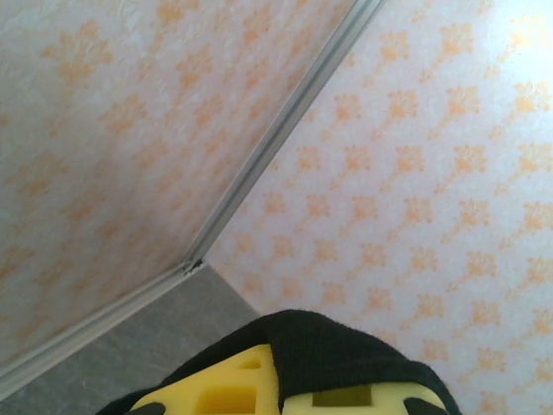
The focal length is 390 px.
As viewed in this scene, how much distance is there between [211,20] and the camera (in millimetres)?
372

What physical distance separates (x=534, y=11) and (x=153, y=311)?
2.565ft

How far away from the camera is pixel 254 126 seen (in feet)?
2.213

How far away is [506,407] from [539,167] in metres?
0.451

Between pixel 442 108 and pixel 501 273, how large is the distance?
30.0 centimetres

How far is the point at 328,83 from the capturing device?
702 millimetres

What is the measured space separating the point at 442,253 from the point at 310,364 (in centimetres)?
68.6

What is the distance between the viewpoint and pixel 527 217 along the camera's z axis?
0.621 meters

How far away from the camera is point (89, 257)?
1.734 feet

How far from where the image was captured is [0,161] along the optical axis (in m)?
0.294

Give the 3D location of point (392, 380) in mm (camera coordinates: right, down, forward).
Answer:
(21, 31, 69)

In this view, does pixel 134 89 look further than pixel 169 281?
No

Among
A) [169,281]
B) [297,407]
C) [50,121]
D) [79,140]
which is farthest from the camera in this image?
[169,281]

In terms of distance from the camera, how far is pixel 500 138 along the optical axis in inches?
24.01

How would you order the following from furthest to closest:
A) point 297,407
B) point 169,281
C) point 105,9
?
point 169,281
point 105,9
point 297,407

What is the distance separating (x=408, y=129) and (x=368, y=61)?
0.438ft

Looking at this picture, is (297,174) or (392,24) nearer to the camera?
(392,24)

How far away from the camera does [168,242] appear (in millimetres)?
753

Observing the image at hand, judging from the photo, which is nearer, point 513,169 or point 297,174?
point 513,169

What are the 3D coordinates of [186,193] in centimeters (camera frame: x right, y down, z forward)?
(-14.9, -2.3, 64.7)

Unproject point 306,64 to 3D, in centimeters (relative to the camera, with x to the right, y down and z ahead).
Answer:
(5.0, -23.8, 65.2)

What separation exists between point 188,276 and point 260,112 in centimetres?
40.0

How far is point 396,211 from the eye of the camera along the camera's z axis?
0.710m
